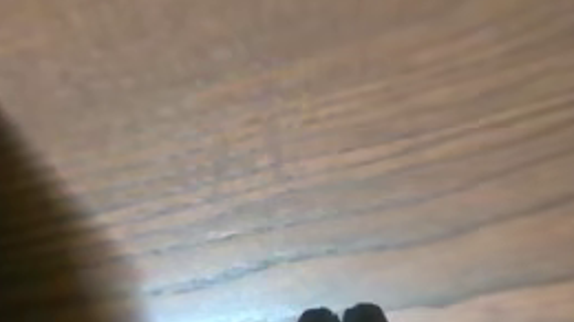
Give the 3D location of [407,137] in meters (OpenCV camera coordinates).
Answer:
(0.047, -0.009, 0.277)

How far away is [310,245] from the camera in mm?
287

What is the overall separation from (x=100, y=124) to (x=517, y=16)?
0.169 meters

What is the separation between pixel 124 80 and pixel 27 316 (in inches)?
4.15

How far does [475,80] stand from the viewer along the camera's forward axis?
10.64 inches

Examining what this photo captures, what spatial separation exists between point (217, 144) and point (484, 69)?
0.108 m

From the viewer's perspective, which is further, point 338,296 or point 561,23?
point 338,296

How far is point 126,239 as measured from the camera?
0.970ft

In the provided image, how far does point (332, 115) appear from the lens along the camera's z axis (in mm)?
279

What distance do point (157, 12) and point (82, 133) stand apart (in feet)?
0.188

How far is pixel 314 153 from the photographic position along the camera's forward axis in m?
0.282

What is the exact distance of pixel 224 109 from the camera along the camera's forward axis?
28.3 centimetres

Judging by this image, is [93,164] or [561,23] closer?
[561,23]

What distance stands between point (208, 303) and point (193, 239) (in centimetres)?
2.7

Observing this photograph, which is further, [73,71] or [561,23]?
[73,71]

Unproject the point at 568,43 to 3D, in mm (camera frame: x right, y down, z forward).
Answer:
(107, -45, 264)

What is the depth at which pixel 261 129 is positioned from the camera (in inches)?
11.13

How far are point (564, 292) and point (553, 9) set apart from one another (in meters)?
0.110

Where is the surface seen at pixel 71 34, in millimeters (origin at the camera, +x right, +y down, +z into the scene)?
(-85, -51, 287)

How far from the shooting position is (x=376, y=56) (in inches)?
10.77

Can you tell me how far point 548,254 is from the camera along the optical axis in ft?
0.907
